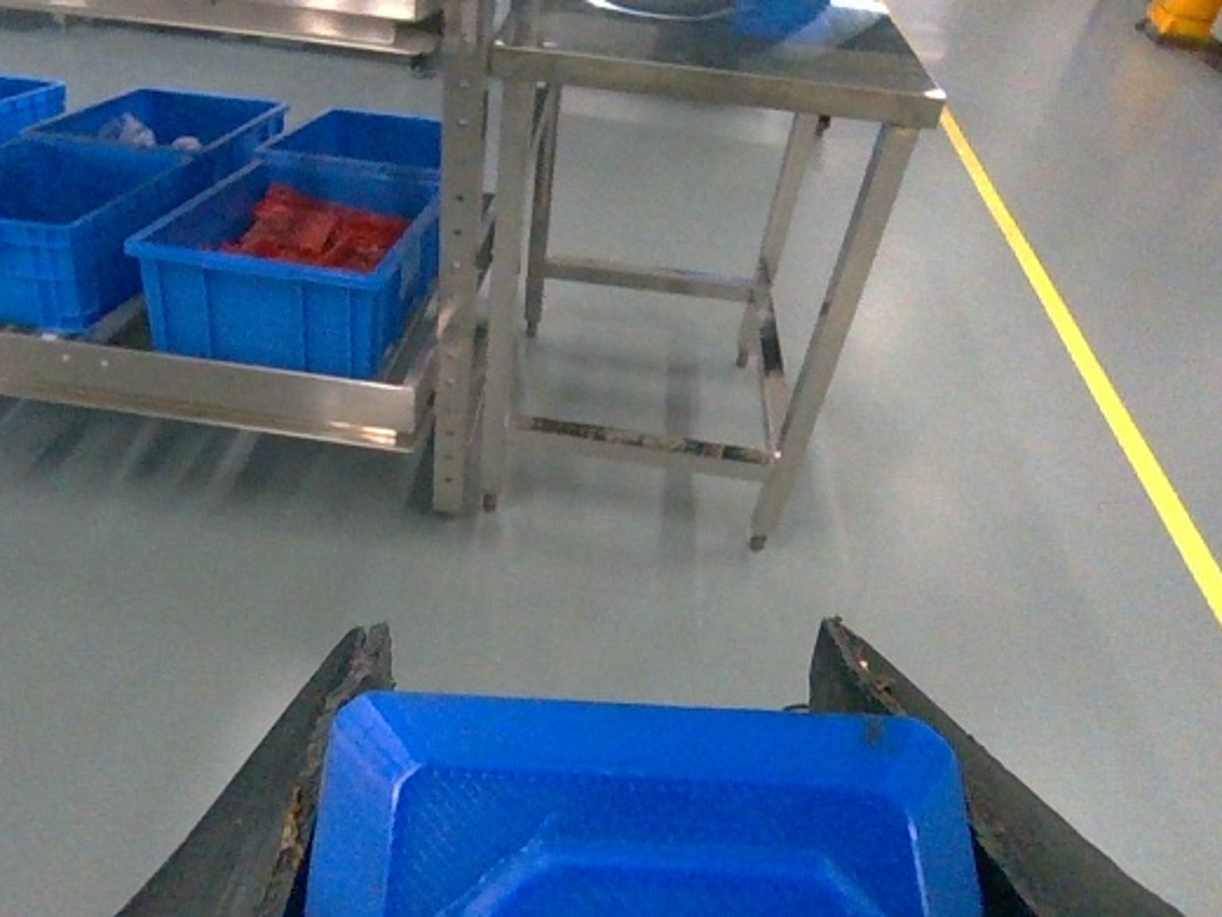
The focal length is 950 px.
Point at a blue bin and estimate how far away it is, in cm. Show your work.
Pixel: (648, 871)
Edge pixels: (310, 844), (974, 844)
Size in pixels = 974 - 310 = 664 px
True size ~ 4.5 cm
Depth = focal length * true size / size in pixels = 950 * 4.5 / 664 = 6.4 cm
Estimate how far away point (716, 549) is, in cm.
161.5
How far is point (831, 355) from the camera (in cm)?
134.9
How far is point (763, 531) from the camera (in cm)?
159.1
